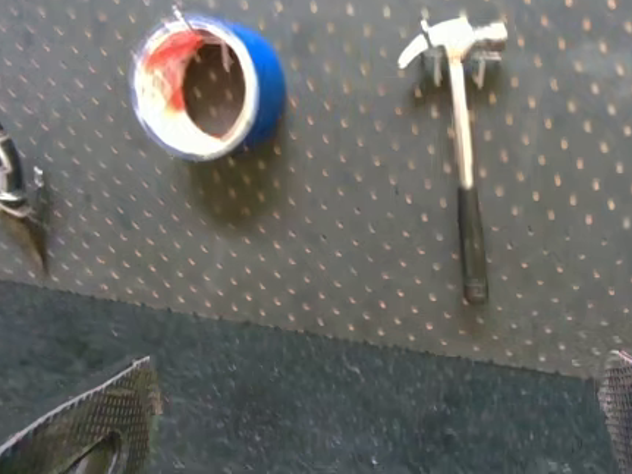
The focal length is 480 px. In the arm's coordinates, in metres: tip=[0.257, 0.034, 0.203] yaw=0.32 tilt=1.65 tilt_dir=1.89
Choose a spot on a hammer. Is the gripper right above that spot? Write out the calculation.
Hammer: pixel (461, 151)
Spot straight below the gripper: below the image
Gap right in the image ≈ 0.051 m
Gap up in the image ≈ 0.238 m
Image right, in the arm's axes = (cos(yaw), sin(yaw)) = (cos(0.32), sin(0.32)) = (0.949, 0.315)
Image up, in the arm's axes = (-sin(yaw), cos(yaw)) = (-0.315, 0.949)
Move = gap right · image right + gap up · image up = 0.051 · (0.949, 0.315) + 0.238 · (-0.315, 0.949) = (-0.027, 0.242) m
Goal = tip + move = (0.257, 0.034) + (-0.027, 0.242) = (0.230, 0.276) m
Length of the move = √((-0.027)² + 0.242²) = 0.244 m
Lined up (within 0.02 m)? 0.244 ≥ 0.02, so no
